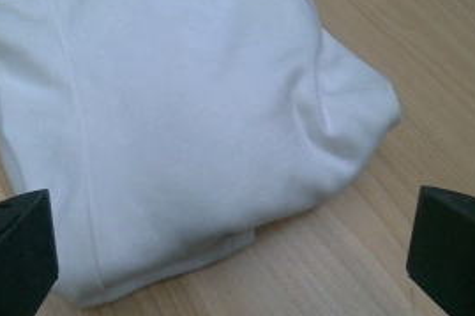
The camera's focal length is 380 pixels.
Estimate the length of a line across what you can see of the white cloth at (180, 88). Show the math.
Real size ≈ 14.8 cm
Edges: (2, 160), (324, 30)
Size in pixels = √((324 − 2)² + (160 − 30)²) = 347 px
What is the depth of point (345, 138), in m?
0.154
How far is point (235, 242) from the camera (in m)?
0.151
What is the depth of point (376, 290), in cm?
16.4
